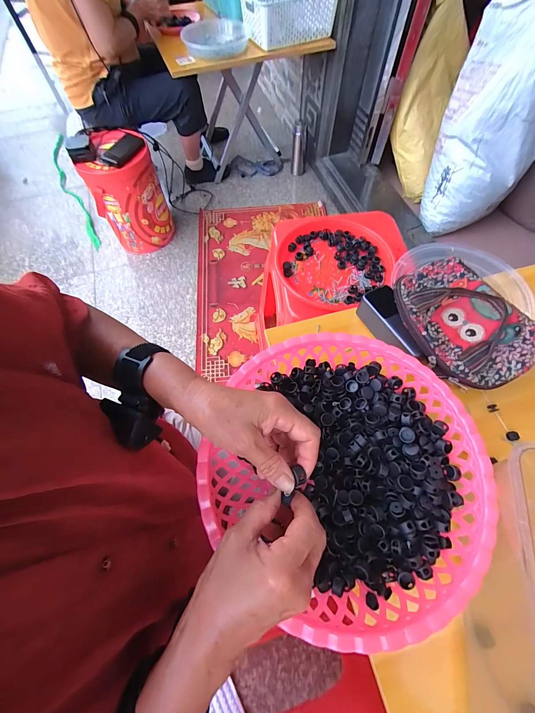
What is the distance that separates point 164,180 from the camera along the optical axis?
1.477 m

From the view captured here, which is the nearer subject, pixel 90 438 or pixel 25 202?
pixel 90 438

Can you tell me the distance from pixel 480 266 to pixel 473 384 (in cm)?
28.7

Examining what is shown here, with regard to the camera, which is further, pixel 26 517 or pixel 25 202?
pixel 25 202

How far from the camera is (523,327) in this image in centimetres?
42.8

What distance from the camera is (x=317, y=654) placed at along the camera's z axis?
2.315ft

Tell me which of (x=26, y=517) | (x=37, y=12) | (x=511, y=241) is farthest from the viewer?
(x=511, y=241)

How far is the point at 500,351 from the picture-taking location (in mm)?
415

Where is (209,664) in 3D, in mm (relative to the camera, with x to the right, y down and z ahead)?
(-40, 211, 200)

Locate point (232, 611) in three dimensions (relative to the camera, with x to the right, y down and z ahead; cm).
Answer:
(-2.4, 17.5, 20.1)

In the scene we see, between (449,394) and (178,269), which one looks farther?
(178,269)

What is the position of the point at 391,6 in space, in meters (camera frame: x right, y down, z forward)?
(0.436, -1.225, 1.022)

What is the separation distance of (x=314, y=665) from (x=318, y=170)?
1.845 m

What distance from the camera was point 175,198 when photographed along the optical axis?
1.426 metres

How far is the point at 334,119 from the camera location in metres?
1.339

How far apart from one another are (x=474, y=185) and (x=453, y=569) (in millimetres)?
1353

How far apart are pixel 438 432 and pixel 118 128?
1.360 meters

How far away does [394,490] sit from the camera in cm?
33.5

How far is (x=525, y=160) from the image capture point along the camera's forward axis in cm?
104.0

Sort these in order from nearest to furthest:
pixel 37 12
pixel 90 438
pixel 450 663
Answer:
1. pixel 90 438
2. pixel 450 663
3. pixel 37 12

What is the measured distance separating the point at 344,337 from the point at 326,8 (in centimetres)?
132.8

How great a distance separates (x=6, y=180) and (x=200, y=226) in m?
1.052

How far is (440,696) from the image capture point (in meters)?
0.308
